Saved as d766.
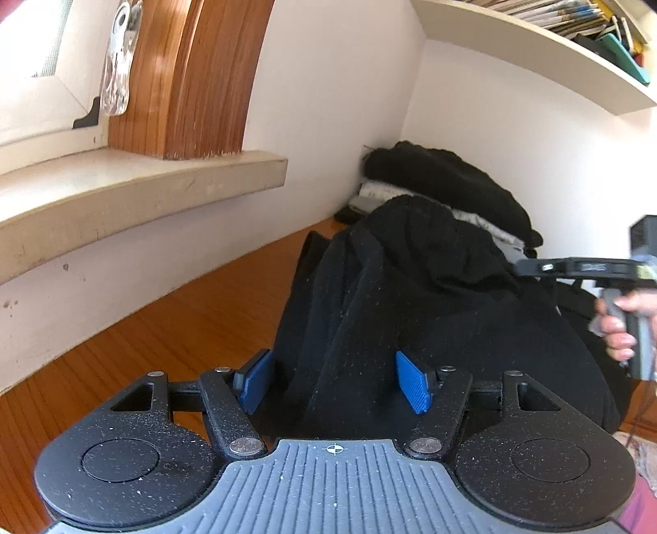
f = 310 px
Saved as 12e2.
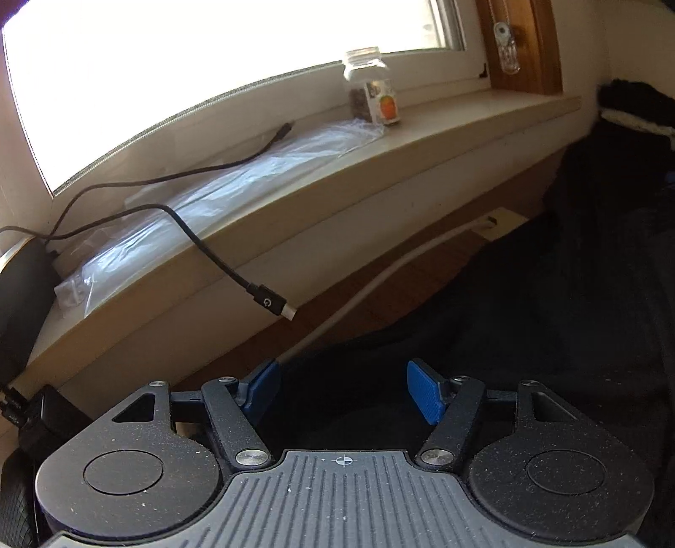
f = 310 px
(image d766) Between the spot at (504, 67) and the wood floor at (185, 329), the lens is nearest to the wood floor at (185, 329).
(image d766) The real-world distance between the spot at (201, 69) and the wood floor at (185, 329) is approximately 8 inches.
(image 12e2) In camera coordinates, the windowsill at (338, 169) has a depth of 8 inches.
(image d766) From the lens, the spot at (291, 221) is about 17 inches away.
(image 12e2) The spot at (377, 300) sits 10 inches from the camera.
